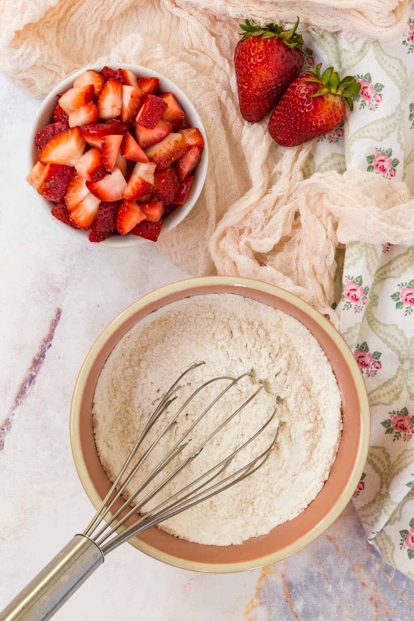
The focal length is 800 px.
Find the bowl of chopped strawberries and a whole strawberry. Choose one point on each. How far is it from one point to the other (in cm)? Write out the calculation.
Bowl of chopped strawberries: pixel (118, 155), depth ≈ 46.9 cm
Whole strawberry: pixel (265, 67), depth ≈ 47.0 cm
Difference in the image plane ≈ 10.1 cm
Depth difference = 47.0 - 46.9 = 0.1 cm
Total distance = √(difference in the image plane² + depth difference²) = √(10.1² + 0.1²) = 10.1 cm
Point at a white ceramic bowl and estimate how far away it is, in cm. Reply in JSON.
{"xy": [192, 121], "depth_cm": 48.5}
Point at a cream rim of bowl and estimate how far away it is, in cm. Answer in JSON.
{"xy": [236, 286], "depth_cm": 44.6}
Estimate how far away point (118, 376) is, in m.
0.477
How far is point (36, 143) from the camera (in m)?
0.475
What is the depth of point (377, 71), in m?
0.480
